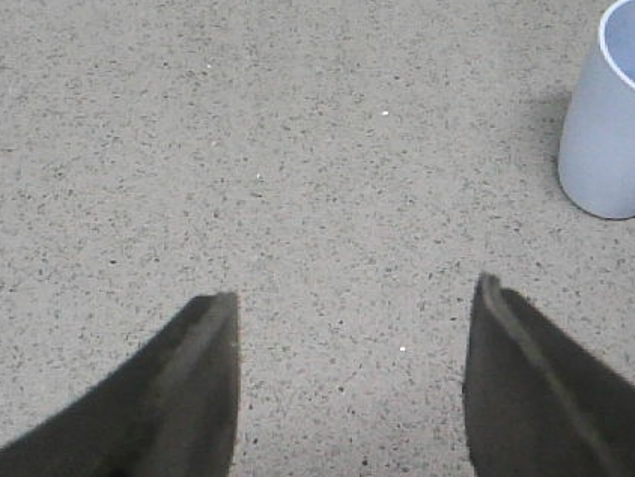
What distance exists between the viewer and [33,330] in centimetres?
35.5

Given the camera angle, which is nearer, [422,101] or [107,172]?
[107,172]

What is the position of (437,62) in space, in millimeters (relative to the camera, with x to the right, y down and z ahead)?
(76, -111, 456)

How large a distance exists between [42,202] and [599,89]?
0.28m

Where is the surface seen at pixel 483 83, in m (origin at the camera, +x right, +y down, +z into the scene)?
(0.103, -0.096, 0.448)

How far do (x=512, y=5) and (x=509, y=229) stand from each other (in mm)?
183

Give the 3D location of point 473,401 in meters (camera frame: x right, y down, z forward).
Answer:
(0.024, 0.025, 0.117)

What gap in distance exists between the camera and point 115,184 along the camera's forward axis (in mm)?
399

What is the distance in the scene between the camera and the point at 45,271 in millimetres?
371

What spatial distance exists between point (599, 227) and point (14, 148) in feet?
1.05

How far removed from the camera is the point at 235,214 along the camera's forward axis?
39.2 centimetres

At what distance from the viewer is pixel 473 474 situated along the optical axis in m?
0.33

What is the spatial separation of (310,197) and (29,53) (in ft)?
0.64

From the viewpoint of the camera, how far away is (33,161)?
15.90 inches

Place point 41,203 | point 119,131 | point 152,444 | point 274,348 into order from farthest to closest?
1. point 119,131
2. point 41,203
3. point 274,348
4. point 152,444

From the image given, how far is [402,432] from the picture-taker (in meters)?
0.34

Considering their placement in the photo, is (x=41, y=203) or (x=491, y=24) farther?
(x=491, y=24)

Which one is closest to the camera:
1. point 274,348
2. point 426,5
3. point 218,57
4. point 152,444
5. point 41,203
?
point 152,444

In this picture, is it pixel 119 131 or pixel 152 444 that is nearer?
pixel 152 444

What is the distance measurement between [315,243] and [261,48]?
14.4 cm

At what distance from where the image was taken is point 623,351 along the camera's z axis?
14.18 inches

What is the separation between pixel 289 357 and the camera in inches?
13.88

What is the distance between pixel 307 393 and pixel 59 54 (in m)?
0.26
